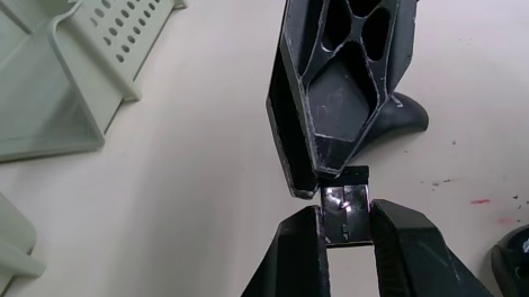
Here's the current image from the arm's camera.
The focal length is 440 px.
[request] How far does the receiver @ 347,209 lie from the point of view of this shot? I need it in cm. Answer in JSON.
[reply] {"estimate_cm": 9.5}
